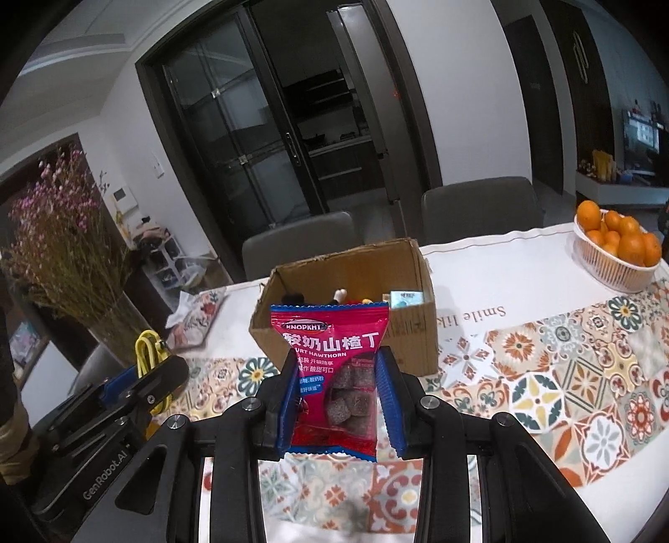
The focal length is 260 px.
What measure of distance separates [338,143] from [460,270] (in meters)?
2.97

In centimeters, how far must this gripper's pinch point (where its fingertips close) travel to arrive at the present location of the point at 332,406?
2.9

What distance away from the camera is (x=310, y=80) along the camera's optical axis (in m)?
2.48

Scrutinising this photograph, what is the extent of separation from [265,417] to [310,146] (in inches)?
140.92

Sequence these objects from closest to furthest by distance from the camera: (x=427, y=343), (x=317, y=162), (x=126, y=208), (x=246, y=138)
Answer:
(x=427, y=343), (x=246, y=138), (x=126, y=208), (x=317, y=162)

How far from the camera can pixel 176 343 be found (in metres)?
0.57

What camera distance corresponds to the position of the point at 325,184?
126.54 inches

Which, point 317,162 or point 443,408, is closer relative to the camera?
point 443,408

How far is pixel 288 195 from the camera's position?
153.7 centimetres

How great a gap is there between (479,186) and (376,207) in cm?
235.4

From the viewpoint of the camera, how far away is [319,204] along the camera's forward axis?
1515mm

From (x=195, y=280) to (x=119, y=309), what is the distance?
4.559 feet

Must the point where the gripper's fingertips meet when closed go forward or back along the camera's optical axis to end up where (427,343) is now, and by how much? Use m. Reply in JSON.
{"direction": "forward", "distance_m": 0.168}

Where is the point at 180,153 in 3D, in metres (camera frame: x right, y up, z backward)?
(-1.049, 0.890, -1.300)

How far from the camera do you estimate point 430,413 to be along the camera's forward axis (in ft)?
0.23

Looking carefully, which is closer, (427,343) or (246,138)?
(427,343)

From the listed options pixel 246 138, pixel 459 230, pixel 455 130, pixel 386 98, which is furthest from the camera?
pixel 246 138

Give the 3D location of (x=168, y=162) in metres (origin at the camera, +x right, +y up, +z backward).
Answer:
(-1.125, 0.833, -1.286)

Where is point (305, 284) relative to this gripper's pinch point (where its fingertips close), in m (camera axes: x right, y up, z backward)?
(-0.056, 0.042, -0.307)

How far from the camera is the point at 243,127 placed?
1.25 metres

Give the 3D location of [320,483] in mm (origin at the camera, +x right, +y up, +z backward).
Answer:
(-23, -253, -262)

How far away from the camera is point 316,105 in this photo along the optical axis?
109.00 inches

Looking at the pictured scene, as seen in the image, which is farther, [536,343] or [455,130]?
[455,130]

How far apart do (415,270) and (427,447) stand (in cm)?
35.6

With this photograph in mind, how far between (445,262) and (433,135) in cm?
93.5

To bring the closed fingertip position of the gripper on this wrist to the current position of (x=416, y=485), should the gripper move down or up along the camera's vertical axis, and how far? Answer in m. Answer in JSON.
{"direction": "down", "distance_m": 0.197}

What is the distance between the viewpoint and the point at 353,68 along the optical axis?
108.2 cm
